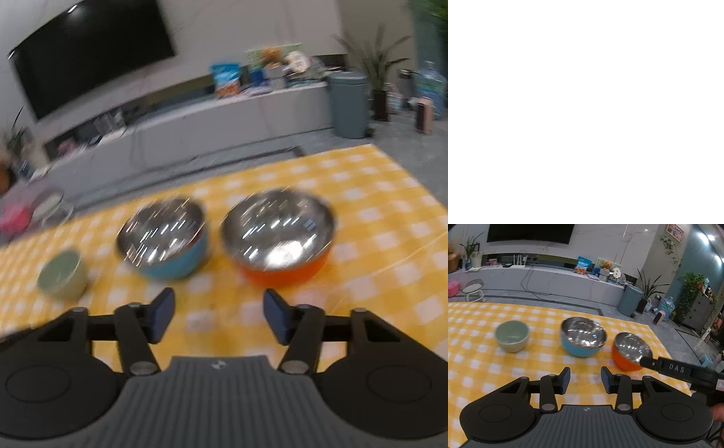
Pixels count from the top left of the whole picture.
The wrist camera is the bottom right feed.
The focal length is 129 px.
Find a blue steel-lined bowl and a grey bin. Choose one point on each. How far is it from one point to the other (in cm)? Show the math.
Blue steel-lined bowl: at (583, 337), depth ~ 37.4 cm
Grey bin: at (630, 300), depth ~ 157.6 cm
Gap in the image plane ~ 78.1 cm
Depth gap = 157.6 - 37.4 = 120.2 cm
Distance = sqrt(gap in the image plane**2 + depth gap**2) = sqrt(78.1**2 + 120.2**2) = 143.3 cm
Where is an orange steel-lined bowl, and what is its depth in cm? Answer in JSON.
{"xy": [630, 351], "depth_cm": 38.3}
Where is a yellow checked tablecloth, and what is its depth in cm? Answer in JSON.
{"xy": [482, 361], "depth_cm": 24.7}
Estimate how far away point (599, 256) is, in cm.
155.9
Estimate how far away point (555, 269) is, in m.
1.53
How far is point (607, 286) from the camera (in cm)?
163.4
